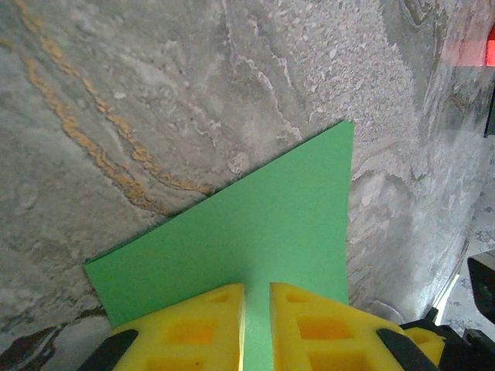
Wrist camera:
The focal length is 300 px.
### My hand camera: how far up or down to the green sheet located at 274,227 from my aim (centimeters)? Return JSON. Count down as positive.
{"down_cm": -1.8}

### How much approach distance remains between the fingertips and the green sheet located at 274,227 (centimeters)? Return JSON.
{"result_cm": 1.3}

### What's the left-right separation from the fingertips to the green sheet located at 274,227 (centimeters)? Return JSON. Use signs: + is right.
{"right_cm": 0.6}

